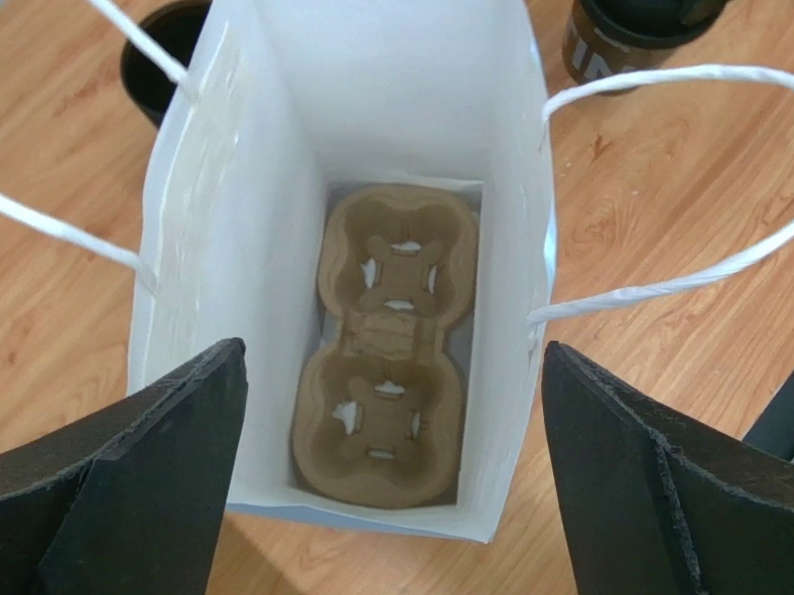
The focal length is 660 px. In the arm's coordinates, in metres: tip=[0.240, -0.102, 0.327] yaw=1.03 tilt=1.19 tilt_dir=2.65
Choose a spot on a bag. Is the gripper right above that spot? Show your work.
Bag: pixel (362, 81)
Spot straight below the gripper: (445, 446)
Error right in the picture ≈ -0.035 m
Error up in the picture ≈ 0.176 m
Picture right, in the arm's axes = (cos(yaw), sin(yaw)) = (cos(1.03), sin(1.03)) = (0.515, 0.857)
Picture up, in the arm's axes = (-sin(yaw), cos(yaw)) = (-0.857, 0.515)
Move = error right × picture right + error up × picture up = -0.035 × (0.515, 0.857) + 0.176 × (-0.857, 0.515) = (-0.169, 0.061) m
Target = tip + move = (0.240, -0.102) + (-0.169, 0.061) = (0.071, -0.041) m
Length of the move = √((-0.169)² + 0.061²) = 0.180 m
Lined up (within 0.02 m)? 0.180 ≥ 0.02, so no
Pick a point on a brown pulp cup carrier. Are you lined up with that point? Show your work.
Brown pulp cup carrier: pixel (380, 391)
Spot straight below the gripper: (445, 446)
Error right in the picture ≈ -0.045 m
Error up in the picture ≈ 0.038 m
Picture right, in the arm's axes = (cos(yaw), sin(yaw)) = (cos(1.03), sin(1.03)) = (0.515, 0.857)
Picture up, in the arm's axes = (-sin(yaw), cos(yaw)) = (-0.857, 0.515)
Move = error right × picture right + error up × picture up = -0.045 × (0.515, 0.857) + 0.038 × (-0.857, 0.515) = (-0.056, -0.019) m
Target = tip + move = (0.240, -0.102) + (-0.056, -0.019) = (0.184, -0.121) m
Length of the move = √((-0.056)² + (-0.019)²) = 0.059 m
Lined up (within 0.02 m)? 0.059 ≥ 0.02, so no
